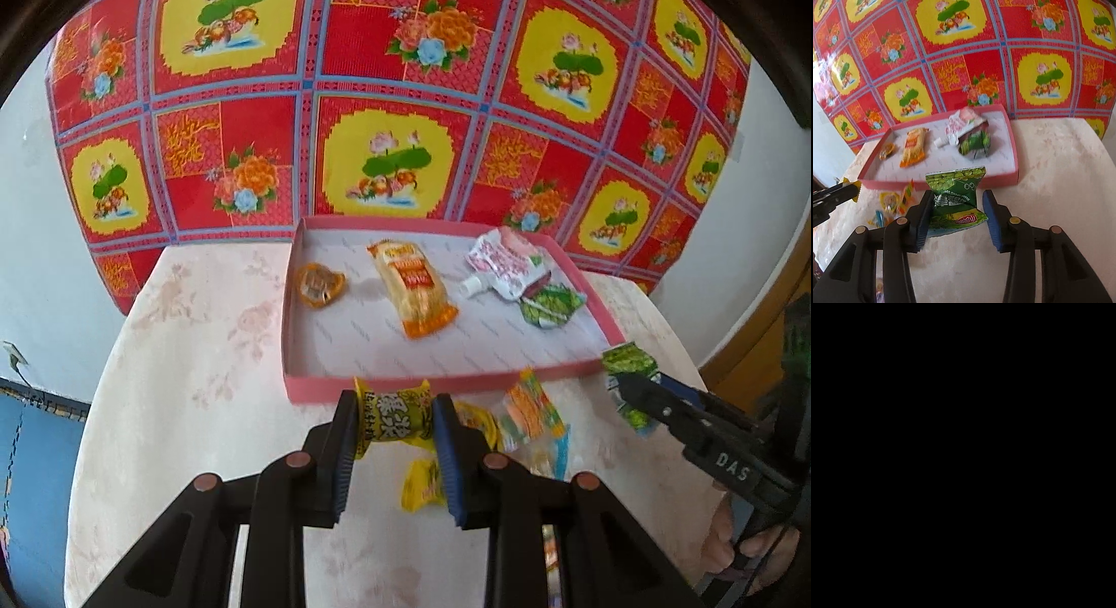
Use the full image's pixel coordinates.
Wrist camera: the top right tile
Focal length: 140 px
which nearer the green snack packet at pixel (956, 196) or pixel (876, 230): pixel (876, 230)
pixel (1067, 195) depth estimate: 14.0 cm
pixel (973, 130) vs pixel (1061, 199) farther: pixel (973, 130)
distance from camera to pixel (957, 52): 20.8 cm
estimated depth of pixel (837, 175): 71.4 cm
measured depth of pixel (863, 222): 17.7 cm
3D distance between pixel (973, 130) and the green snack packet at pixel (956, 196): 14.6 cm
